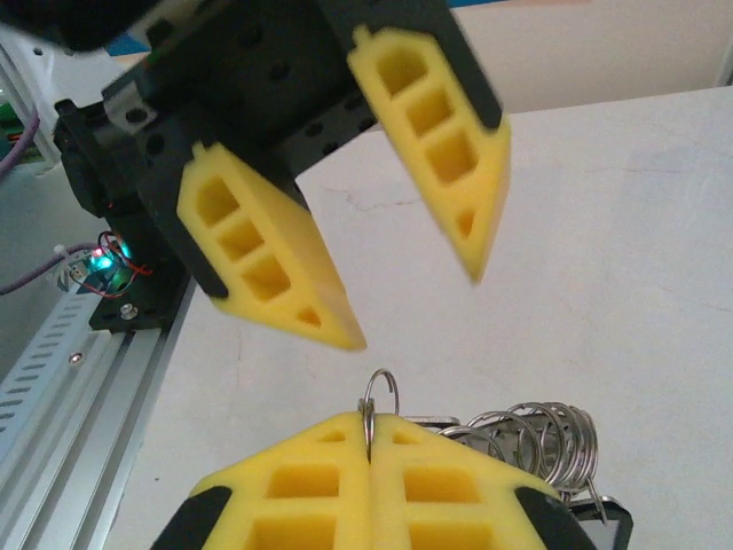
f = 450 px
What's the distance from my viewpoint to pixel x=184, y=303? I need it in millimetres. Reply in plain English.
The depth is 387 millimetres.

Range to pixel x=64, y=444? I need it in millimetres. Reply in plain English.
288 millimetres.

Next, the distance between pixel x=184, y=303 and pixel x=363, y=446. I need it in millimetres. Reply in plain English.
Roughly 347 millimetres in a straight line.

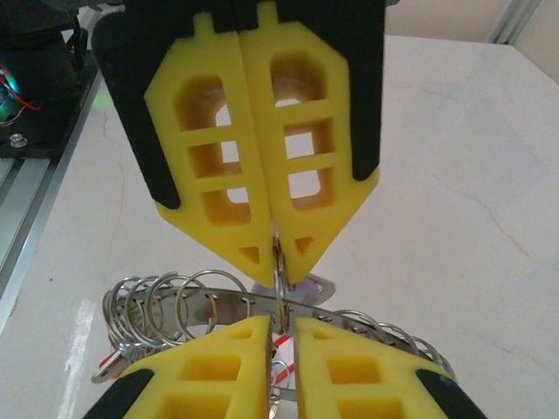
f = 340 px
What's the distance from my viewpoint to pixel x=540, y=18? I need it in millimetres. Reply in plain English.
The depth is 636 millimetres.

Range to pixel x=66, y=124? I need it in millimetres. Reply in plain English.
343 millimetres.

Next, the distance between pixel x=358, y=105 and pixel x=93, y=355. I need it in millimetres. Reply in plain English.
Roughly 229 millimetres in a straight line.

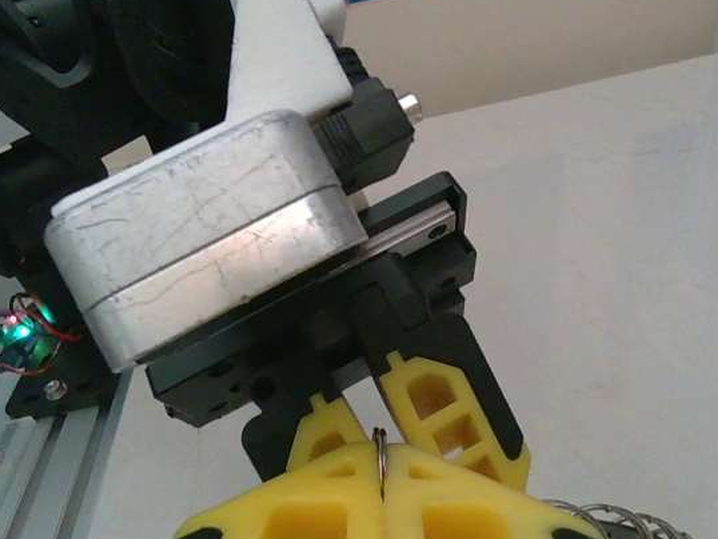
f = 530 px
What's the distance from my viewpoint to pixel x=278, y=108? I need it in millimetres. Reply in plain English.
The depth is 75 millimetres.

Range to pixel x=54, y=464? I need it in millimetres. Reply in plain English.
312 millimetres.

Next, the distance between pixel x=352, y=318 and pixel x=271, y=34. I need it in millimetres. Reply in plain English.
Roughly 69 millimetres in a straight line.

